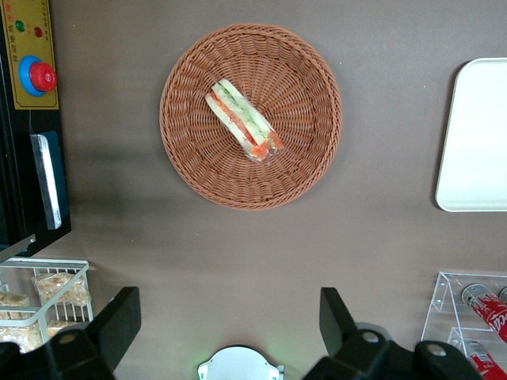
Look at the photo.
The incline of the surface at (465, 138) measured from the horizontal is 2°.
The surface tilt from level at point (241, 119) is 44°.
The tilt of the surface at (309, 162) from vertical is 32°.
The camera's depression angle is 73°.
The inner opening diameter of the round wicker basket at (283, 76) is 276 mm.
